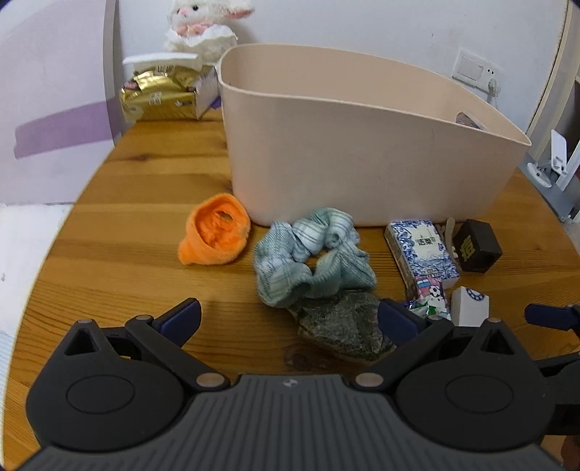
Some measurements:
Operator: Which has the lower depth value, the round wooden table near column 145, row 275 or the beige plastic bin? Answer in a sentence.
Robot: Weighing the round wooden table against the beige plastic bin for camera distance, the nearer is the beige plastic bin.
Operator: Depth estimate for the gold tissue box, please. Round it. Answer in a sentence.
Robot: From where the picture was taken, the gold tissue box is about 0.33 meters away.
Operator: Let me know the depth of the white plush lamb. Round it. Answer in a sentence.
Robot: The scene depth at the white plush lamb is 0.34 meters.
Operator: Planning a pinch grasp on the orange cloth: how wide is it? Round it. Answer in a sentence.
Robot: A grasp on the orange cloth requires a jaw opening of about 0.05 meters.
